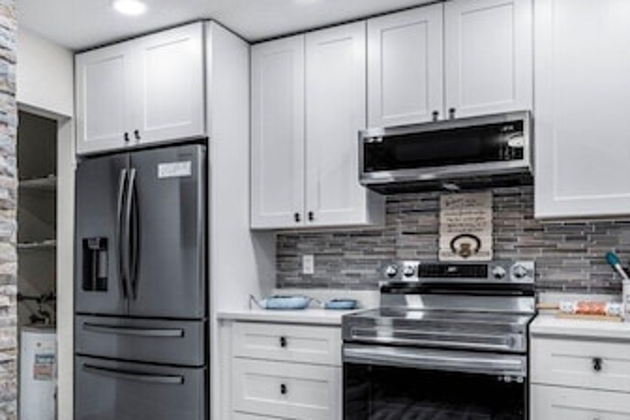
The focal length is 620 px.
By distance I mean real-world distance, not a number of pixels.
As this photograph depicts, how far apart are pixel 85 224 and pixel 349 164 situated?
4.83 feet

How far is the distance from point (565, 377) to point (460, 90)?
4.33ft

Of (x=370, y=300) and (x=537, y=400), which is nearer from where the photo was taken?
(x=537, y=400)

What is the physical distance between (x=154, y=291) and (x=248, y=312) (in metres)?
0.50

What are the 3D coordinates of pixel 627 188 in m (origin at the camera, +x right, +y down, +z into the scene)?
(1.24, -0.07, 2.60)

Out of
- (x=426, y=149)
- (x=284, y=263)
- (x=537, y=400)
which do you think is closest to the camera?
(x=537, y=400)

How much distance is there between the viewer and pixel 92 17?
305cm

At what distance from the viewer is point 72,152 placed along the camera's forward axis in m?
3.42

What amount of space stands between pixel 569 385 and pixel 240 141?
1.95 metres

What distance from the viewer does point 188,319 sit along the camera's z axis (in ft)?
9.72

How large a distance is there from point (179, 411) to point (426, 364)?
1272mm

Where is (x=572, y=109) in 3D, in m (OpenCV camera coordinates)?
(1.06, -0.40, 2.71)

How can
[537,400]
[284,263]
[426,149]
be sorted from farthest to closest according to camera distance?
1. [284,263]
2. [426,149]
3. [537,400]

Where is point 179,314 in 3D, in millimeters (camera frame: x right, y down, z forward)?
(-678, 519, 2981)

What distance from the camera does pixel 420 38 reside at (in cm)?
301

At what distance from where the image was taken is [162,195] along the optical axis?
3076 millimetres

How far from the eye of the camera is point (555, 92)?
9.00 ft

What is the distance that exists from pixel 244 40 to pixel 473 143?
55.0 inches

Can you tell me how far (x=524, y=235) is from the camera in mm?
3000

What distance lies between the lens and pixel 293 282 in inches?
138

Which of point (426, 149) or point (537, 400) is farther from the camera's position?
point (426, 149)

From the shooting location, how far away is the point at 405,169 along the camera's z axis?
2.85m

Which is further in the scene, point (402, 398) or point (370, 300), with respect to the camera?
point (370, 300)
